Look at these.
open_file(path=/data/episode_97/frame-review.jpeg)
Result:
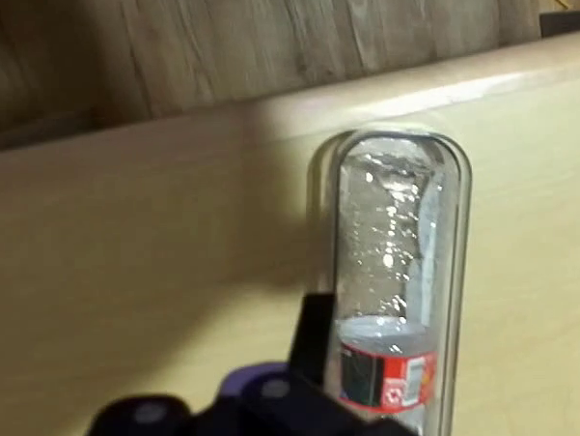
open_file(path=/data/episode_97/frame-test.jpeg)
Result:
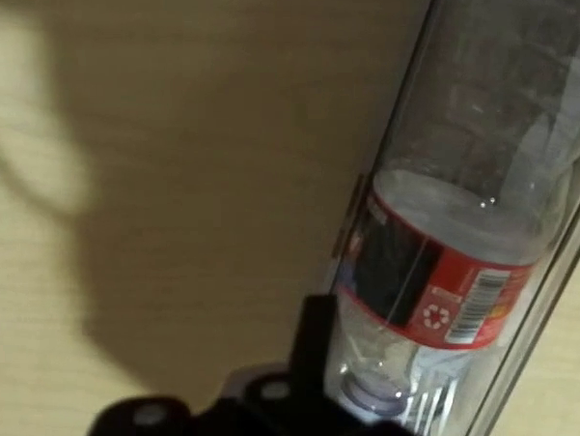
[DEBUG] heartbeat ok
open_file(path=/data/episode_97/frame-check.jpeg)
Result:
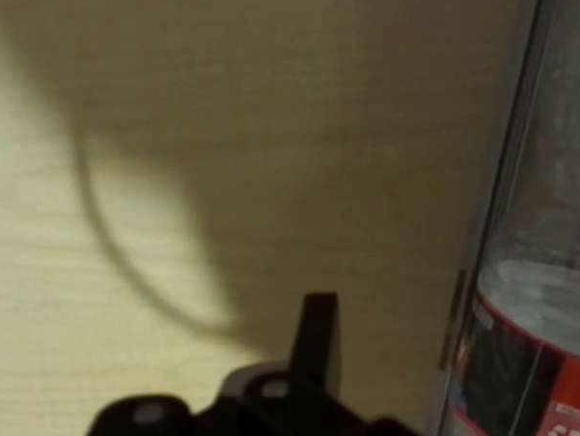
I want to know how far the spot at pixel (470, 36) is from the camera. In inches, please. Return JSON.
{"answer_in": 9}

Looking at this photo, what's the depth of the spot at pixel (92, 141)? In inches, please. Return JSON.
{"answer_in": 12}

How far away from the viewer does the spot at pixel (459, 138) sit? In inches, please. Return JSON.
{"answer_in": 9}

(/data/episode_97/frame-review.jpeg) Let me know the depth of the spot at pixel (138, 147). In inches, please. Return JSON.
{"answer_in": 18}

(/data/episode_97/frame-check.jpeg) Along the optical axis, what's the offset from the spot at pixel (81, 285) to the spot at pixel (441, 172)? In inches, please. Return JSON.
{"answer_in": -3}

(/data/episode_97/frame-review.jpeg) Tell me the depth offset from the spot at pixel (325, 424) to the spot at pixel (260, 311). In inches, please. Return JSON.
{"answer_in": 15}

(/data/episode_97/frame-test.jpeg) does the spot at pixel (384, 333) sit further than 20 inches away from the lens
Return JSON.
{"answer": false}

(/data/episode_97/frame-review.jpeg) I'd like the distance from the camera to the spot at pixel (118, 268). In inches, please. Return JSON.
{"answer_in": 18}

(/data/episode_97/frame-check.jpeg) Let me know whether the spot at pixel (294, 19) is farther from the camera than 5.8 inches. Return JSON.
{"answer": true}

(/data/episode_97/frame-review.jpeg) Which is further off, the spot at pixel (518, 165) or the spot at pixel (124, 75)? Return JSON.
{"answer": "spot at pixel (124, 75)"}

